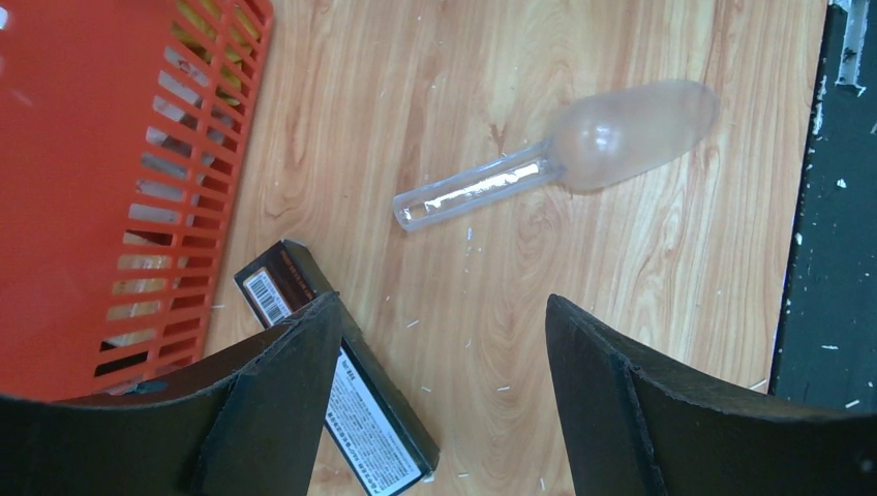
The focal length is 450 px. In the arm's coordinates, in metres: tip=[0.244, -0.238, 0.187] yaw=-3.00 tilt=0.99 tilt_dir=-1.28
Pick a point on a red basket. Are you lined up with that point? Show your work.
Red basket: at (132, 74)
Going straight down, the gripper lands at: (495, 297)
Error right in the picture ~ -0.179 m
Error up in the picture ~ 0.115 m
Picture right, in the arm's axes = (cos(yaw), sin(yaw)) = (cos(-3.00), sin(-3.00)) = (-0.990, -0.141)
Picture up, in the arm's axes = (-sin(yaw), cos(yaw)) = (0.141, -0.990)
Move = error right * picture right + error up * picture up = -0.179 * (-0.990, -0.141) + 0.115 * (0.141, -0.990) = (0.193, -0.089) m
New position = tip + move = (0.244, -0.238) + (0.193, -0.089) = (0.437, -0.327) m
Length of the move = sqrt(0.193**2 + (-0.089)**2) = 0.213 m
Lined up (within 0.02 m)? 0.213 >= 0.02, so no
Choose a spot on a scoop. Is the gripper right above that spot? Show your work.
Scoop: at (626, 129)
Going straight down, the gripper lands at: (495, 297)
Error right in the picture ~ 0.091 m
Error up in the picture ~ 0.118 m
Picture right, in the arm's axes = (cos(yaw), sin(yaw)) = (cos(-3.00), sin(-3.00)) = (-0.990, -0.141)
Picture up, in the arm's axes = (-sin(yaw), cos(yaw)) = (0.141, -0.990)
Move = error right * picture right + error up * picture up = 0.091 * (-0.990, -0.141) + 0.118 * (0.141, -0.990) = (-0.073, -0.130) m
New position = tip + move = (0.244, -0.238) + (-0.073, -0.130) = (0.171, -0.368) m
Length of the move = sqrt((-0.073)**2 + (-0.130)**2) = 0.149 m
Lined up (within 0.02 m)? 0.149 >= 0.02, so no
